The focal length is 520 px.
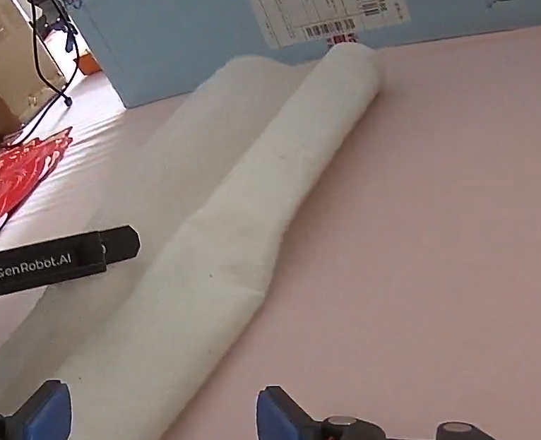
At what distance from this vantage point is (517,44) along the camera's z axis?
0.355m

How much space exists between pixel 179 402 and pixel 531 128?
0.242 meters

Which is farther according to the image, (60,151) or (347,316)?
(60,151)

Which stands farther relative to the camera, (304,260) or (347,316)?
(304,260)

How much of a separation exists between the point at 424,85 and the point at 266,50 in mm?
161

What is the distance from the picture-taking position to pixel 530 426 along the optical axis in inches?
6.33

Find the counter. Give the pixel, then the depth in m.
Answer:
(517, 227), 0.233 m

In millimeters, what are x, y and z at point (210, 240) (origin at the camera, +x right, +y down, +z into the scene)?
(-29, 10, 256)

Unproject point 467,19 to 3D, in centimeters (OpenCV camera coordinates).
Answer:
(16.5, -16.1, 38.5)

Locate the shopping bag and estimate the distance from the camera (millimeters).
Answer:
(234, 220), 263 millimeters

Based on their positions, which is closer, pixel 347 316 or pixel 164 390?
pixel 164 390

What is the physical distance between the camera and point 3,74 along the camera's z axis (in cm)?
64.9

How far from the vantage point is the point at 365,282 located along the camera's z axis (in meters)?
0.242

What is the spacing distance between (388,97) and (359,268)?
0.524ft

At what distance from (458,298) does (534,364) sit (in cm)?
4.7

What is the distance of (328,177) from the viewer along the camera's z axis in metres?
0.315

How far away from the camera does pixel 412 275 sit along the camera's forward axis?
23.5 cm

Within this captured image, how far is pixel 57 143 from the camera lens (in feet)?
1.805

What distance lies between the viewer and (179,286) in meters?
0.240
